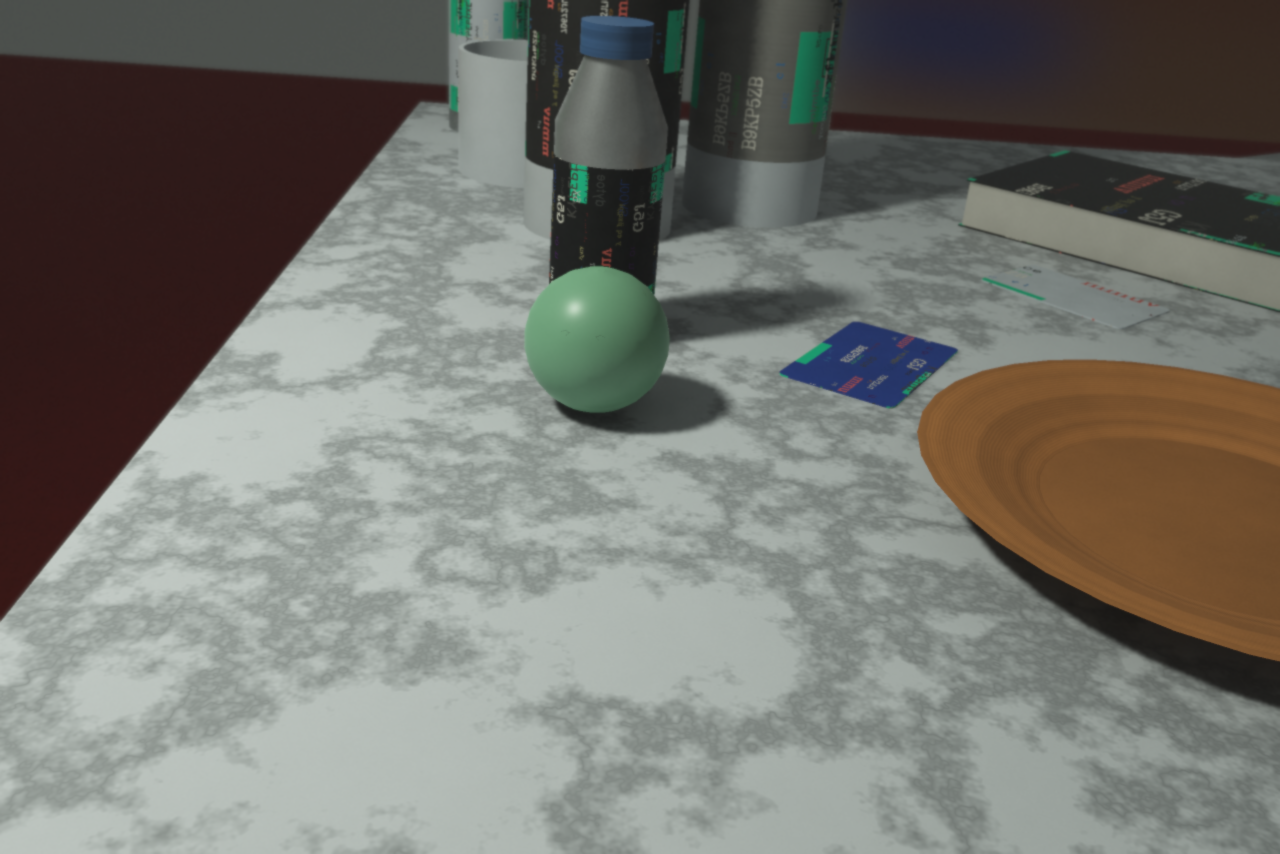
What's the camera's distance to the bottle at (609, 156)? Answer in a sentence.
The distance between the lens and the bottle at (609, 156) is 475 mm.
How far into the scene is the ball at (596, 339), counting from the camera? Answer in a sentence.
Seen from the camera, the ball at (596, 339) lies at a depth of 422 mm.
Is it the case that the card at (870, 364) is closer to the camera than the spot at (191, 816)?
nope
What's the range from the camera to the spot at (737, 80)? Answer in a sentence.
The camera is separated from the spot at (737, 80) by 674 mm.
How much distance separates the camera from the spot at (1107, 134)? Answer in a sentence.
The spot at (1107, 134) lies at roughly 5033 mm from the camera.
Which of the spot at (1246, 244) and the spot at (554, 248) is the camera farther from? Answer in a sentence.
Between the spot at (554, 248) and the spot at (1246, 244), the one that lies farther from the camera is the spot at (1246, 244).
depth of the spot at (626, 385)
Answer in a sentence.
The camera is separated from the spot at (626, 385) by 432 mm.
